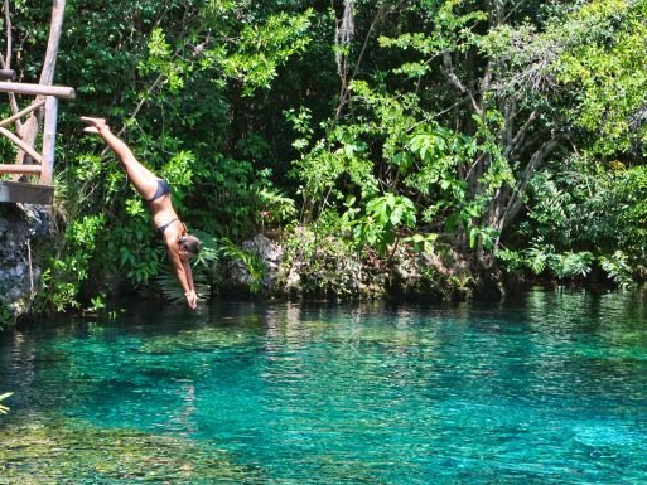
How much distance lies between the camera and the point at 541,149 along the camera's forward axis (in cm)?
2113

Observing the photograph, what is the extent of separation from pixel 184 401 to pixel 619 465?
418cm

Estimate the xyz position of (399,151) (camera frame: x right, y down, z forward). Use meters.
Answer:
(1.49, -1.79, 19.86)

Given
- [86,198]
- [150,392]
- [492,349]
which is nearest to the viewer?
[150,392]

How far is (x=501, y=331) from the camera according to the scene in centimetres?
1498

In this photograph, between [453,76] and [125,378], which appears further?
[453,76]

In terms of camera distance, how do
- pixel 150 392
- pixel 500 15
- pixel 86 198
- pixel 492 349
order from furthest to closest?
pixel 500 15 > pixel 86 198 > pixel 492 349 > pixel 150 392

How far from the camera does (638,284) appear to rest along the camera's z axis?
74.1ft

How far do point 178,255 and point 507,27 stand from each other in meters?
9.14

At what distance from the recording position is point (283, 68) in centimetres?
2077

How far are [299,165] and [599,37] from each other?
6161 mm

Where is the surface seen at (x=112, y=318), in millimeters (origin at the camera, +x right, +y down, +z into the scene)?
(-3332, 1197, 15864)

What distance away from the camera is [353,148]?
64.1 feet

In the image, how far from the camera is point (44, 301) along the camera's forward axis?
15190 mm

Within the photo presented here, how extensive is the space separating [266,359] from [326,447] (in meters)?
4.22

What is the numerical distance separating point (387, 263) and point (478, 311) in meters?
2.70

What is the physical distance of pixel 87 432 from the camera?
8409mm

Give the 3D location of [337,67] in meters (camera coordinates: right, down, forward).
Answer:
(0.29, -3.64, 20.86)

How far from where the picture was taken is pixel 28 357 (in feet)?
39.1

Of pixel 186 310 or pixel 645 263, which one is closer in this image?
pixel 186 310

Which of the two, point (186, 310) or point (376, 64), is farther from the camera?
point (376, 64)

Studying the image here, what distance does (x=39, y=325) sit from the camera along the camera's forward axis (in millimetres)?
14628

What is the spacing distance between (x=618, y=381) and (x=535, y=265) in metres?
9.99
